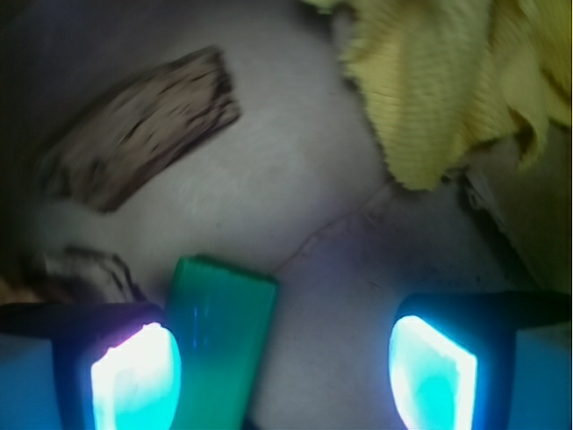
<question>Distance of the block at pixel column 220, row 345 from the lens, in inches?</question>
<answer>Somewhere near 3.1 inches.</answer>
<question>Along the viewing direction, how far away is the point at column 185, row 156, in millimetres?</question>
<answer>Maybe 90 millimetres.</answer>
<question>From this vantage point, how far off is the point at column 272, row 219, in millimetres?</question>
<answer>Maybe 91 millimetres.</answer>
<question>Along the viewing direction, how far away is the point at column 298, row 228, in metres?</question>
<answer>Close to 0.091 metres.</answer>
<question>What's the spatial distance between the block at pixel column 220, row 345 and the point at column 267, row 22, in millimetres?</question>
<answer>Around 92 millimetres.</answer>
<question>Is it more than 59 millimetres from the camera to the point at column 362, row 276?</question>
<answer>yes</answer>
